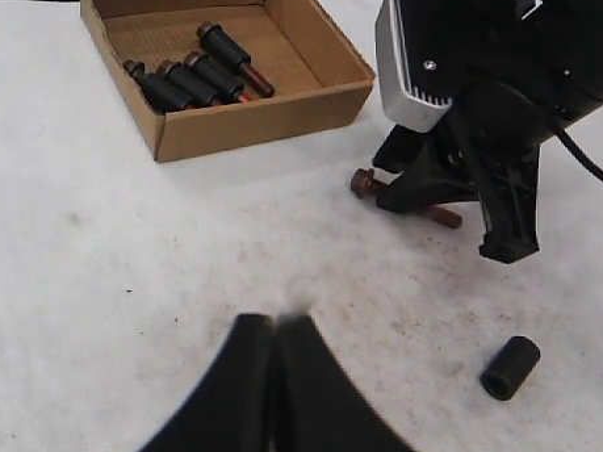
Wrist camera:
Input: distance from camera to the spot at pixel column 535, row 361?
(a) 0.367 m (b) 0.548 m (c) 0.819 m
Output: (a) 0.367 m
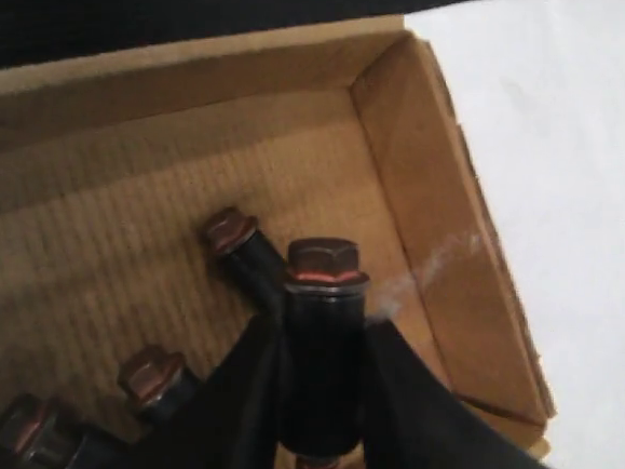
Input: distance from camera to the spot at pixel column 554, row 32?
(a) 0.874 m (b) 0.496 m (c) 0.282 m (d) 0.160 m
Output: (c) 0.282 m
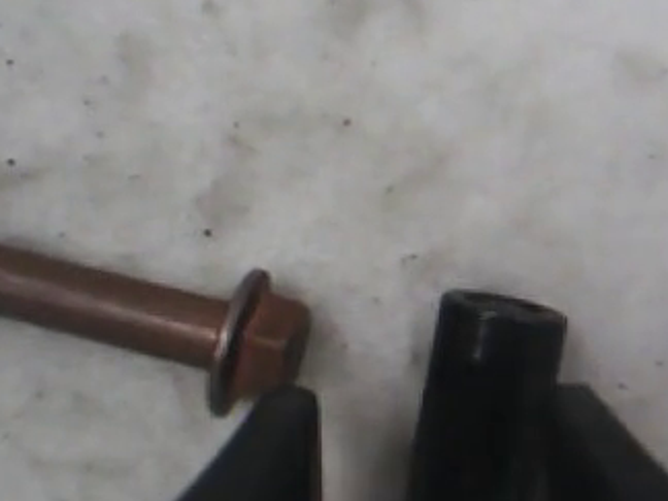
Input: distance from camera to the sleeve @ column 485, row 403?
(a) 0.133 m (b) 0.028 m (c) 0.013 m (d) 0.061 m
Output: (a) 0.133 m
